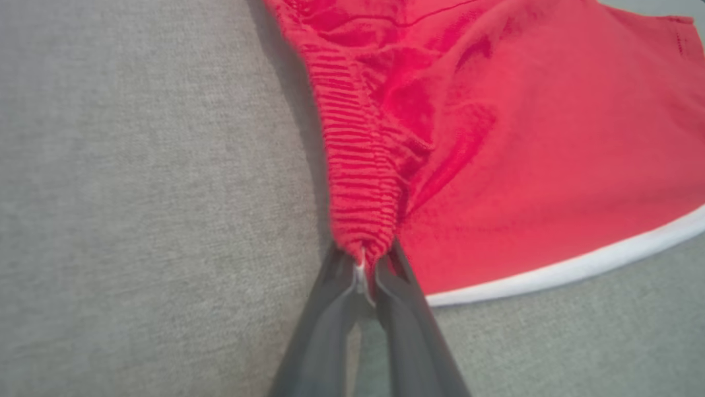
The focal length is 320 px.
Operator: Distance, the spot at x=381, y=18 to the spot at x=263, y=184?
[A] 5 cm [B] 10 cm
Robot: B
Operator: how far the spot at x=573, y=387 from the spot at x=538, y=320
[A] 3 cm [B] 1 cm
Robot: A
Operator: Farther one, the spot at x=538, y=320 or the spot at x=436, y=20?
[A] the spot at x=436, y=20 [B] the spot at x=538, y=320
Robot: A
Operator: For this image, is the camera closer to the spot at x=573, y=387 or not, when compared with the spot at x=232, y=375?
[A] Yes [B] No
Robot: B
